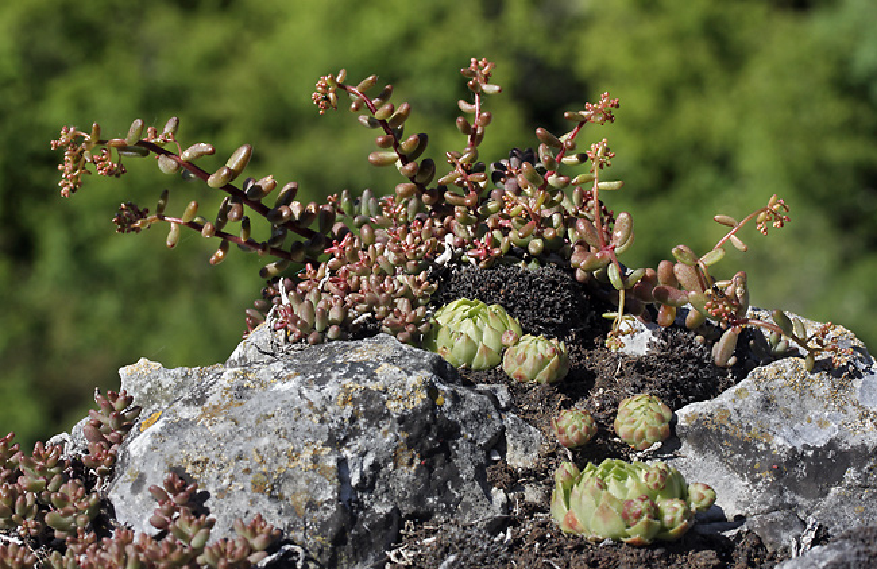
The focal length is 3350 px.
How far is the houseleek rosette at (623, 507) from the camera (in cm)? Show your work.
Edges: (551, 495), (713, 503)
Physical size: about 4.4 cm
Size in pixels = sqrt((713 - 551)^2 + (503 - 495)^2) = 162 px
Depth = focal length * physical size / size in pixels = 3350 * 4.4 / 162 = 91.0 cm
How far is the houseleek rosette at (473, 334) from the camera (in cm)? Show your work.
Edges: (434, 314), (501, 359)
Physical size: about 2.3 cm
Size in pixels = sqrt((501 - 434)^2 + (359 - 314)^2) = 81 px
Depth = focal length * physical size / size in pixels = 3350 * 2.3 / 81 = 95.1 cm
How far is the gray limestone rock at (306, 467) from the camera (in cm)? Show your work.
Edges: (111, 482), (504, 439)
Physical size: about 10.9 cm
Size in pixels = sqrt((504 - 111)^2 + (482 - 439)^2) = 395 px
Depth = focal length * physical size / size in pixels = 3350 * 10.9 / 395 = 92.4 cm
